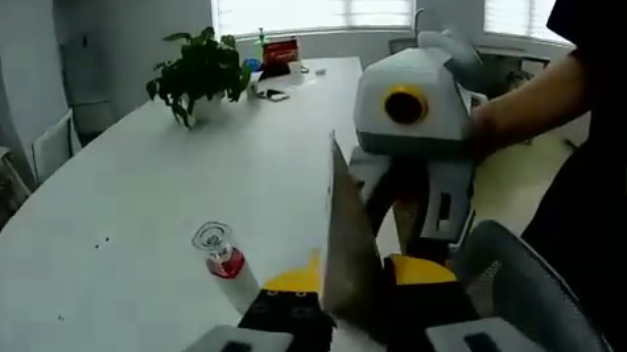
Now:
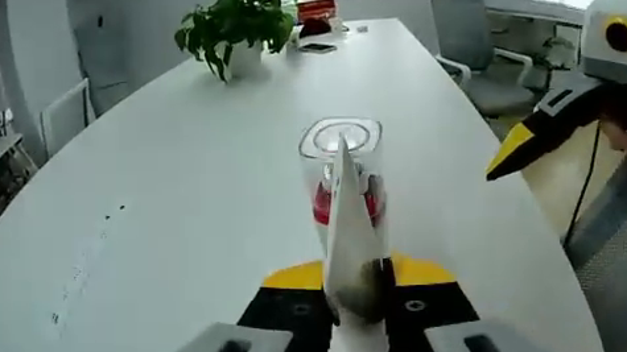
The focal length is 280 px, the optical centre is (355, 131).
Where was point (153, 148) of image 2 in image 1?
[129, 189]
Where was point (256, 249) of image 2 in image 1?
[195, 276]
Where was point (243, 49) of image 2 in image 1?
[203, 102]
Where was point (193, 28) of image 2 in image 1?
[162, 78]
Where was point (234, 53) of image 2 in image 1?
[197, 103]
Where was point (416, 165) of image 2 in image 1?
[313, 224]
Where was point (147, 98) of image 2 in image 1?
[124, 134]
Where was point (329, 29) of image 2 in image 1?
[289, 72]
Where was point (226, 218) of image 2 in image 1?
[178, 252]
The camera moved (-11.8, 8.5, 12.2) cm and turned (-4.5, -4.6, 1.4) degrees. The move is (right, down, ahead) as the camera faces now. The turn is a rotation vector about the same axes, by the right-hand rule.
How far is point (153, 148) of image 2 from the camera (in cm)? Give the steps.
Match in image 1: (129, 189)
Lens distortion: too large to triangulate
Depth by eye ≈ 47.7 cm
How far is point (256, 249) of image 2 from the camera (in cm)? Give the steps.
Match in image 1: (195, 276)
Lens distortion: too large to triangulate
Depth by eye ≈ 27.1 cm
